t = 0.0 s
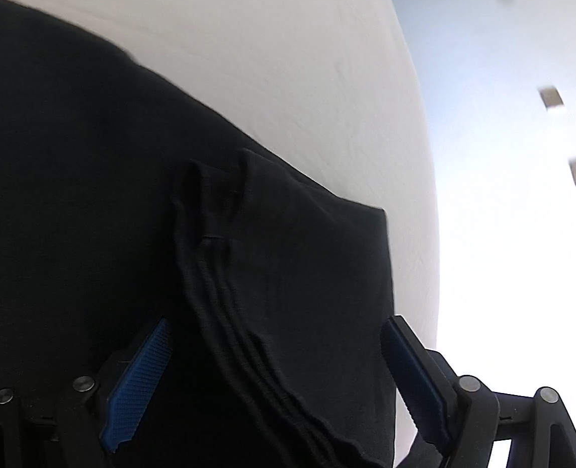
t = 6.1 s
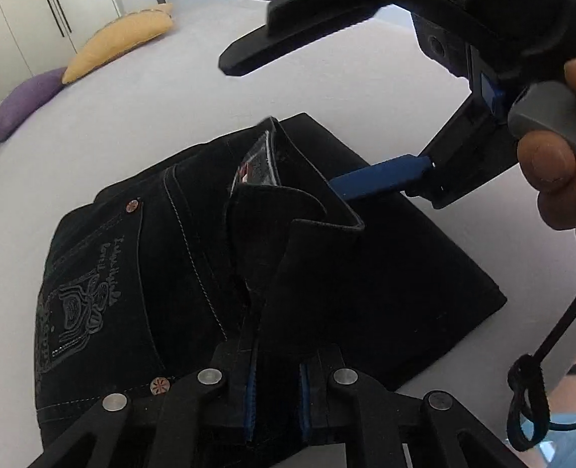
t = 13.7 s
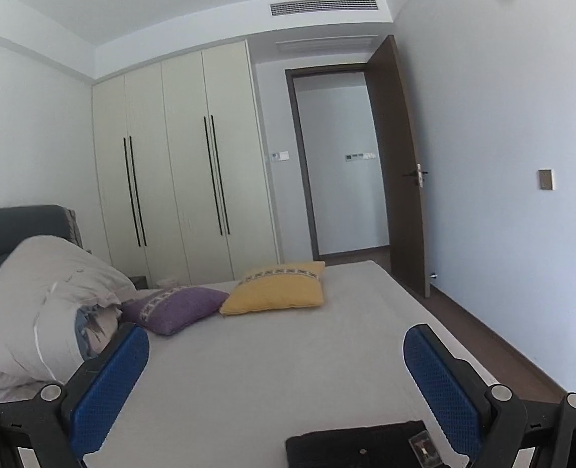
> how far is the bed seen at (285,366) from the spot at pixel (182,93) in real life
252.3 cm
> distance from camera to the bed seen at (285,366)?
97.0 cm
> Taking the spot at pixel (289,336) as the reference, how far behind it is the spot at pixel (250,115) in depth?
141.6 cm
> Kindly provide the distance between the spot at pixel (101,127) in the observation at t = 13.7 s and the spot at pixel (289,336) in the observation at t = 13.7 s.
267.1 cm
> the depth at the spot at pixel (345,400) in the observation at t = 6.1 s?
7.9 cm
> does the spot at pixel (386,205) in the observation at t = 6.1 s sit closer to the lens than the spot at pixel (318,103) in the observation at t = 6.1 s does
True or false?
true
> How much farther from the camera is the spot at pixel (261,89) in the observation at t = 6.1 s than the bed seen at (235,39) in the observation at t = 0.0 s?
21.8 cm
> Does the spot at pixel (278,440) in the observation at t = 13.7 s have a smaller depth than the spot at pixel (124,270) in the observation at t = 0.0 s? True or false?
false
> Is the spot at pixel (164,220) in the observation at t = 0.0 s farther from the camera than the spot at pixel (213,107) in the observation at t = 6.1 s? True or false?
false
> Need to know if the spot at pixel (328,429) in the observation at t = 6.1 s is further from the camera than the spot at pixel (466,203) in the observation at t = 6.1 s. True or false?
false
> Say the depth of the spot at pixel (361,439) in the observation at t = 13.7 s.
56.4 cm
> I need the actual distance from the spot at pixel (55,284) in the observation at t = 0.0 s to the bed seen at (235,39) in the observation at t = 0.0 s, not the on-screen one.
22.9 cm
